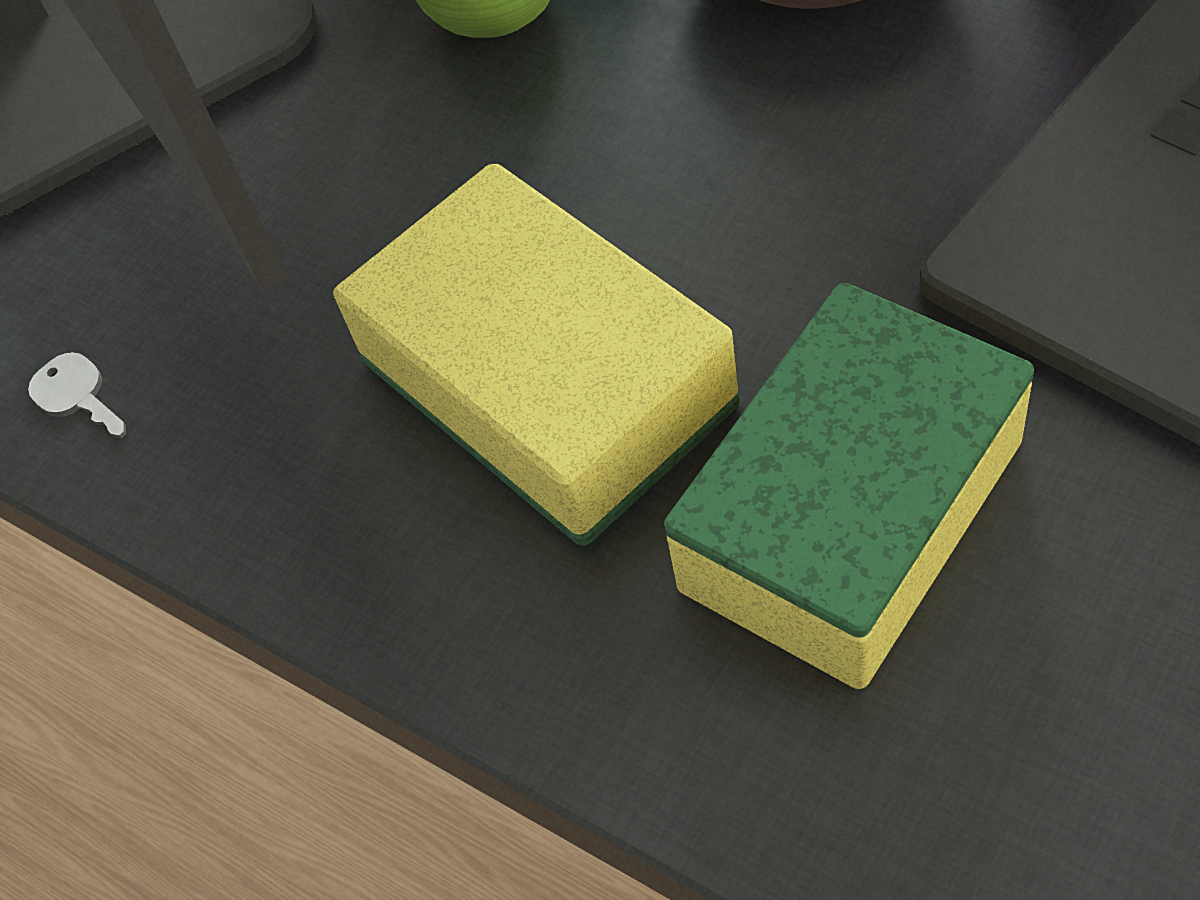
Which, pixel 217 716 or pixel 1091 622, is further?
pixel 217 716

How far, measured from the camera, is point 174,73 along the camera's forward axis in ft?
1.21

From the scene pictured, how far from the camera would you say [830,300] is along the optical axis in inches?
18.18

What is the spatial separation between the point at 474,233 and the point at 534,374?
0.200 feet

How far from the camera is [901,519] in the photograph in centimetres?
41.9

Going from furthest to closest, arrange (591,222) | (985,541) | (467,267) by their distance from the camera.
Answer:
(591,222) → (467,267) → (985,541)

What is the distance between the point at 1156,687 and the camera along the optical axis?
42.6 cm

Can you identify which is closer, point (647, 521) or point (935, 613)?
point (935, 613)

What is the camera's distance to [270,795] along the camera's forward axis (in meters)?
1.24

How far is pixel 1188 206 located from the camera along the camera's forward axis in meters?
0.50

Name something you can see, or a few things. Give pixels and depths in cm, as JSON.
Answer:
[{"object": "key", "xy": [73, 391], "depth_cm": 53.1}]

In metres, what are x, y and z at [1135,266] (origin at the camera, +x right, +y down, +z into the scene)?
(0.169, -0.058, 0.488)

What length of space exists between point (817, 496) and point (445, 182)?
211 millimetres

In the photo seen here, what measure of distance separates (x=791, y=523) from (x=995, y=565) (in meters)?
0.07

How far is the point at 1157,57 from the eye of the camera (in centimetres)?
53.4

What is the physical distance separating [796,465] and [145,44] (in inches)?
7.96

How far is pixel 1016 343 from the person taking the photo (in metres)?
0.49

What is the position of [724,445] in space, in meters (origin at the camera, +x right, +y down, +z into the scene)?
(0.035, -0.001, 0.440)
